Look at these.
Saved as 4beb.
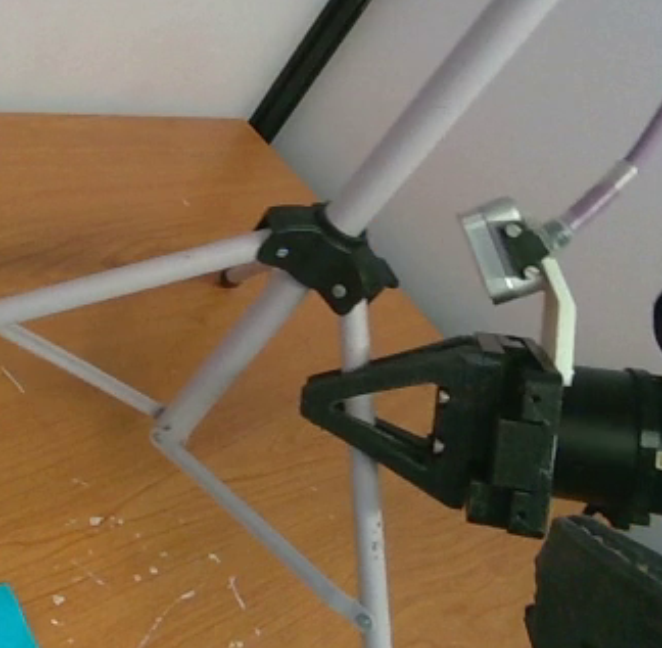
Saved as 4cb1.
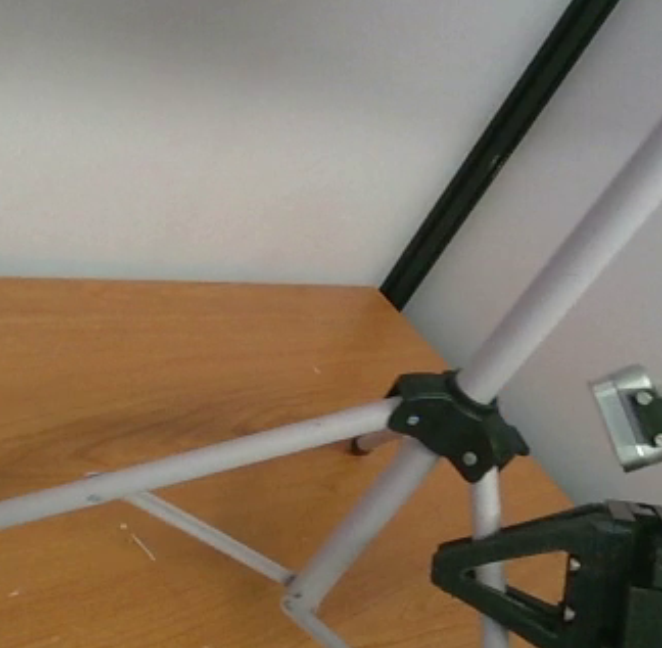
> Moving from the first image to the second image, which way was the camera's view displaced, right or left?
left
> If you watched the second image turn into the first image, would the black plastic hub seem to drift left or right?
left
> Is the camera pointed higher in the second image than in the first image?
yes
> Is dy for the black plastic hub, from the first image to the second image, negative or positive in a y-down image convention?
positive
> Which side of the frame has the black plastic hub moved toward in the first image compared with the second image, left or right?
left
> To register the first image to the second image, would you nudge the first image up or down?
down
